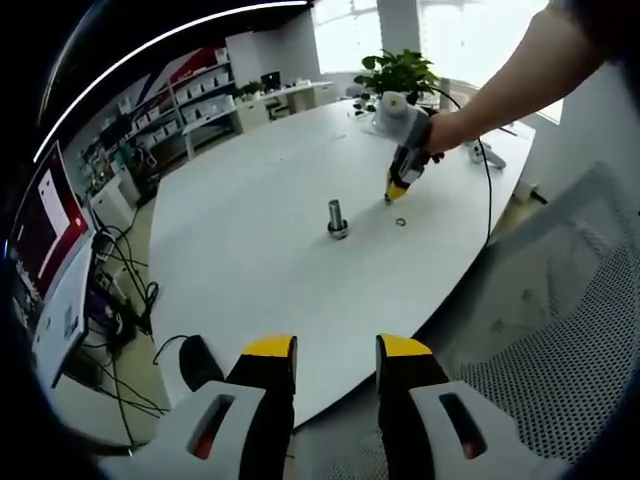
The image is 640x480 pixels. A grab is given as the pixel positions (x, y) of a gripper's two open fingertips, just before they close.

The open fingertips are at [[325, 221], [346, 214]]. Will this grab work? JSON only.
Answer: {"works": true}

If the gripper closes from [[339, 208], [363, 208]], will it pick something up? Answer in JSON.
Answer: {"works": false, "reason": "misses"}

